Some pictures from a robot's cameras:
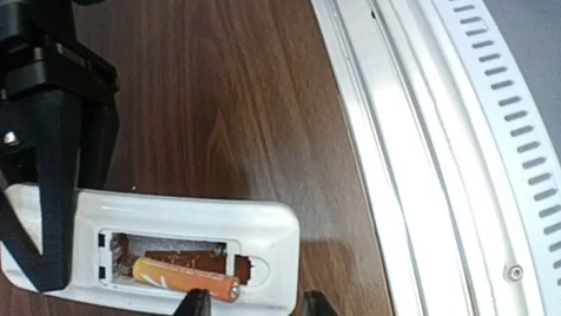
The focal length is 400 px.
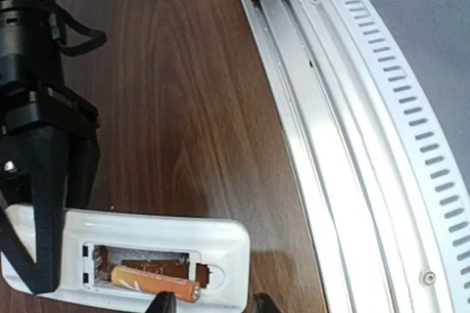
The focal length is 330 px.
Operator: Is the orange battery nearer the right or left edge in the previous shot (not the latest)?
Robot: Left
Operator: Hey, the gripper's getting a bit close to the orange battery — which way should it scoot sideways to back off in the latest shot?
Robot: Right
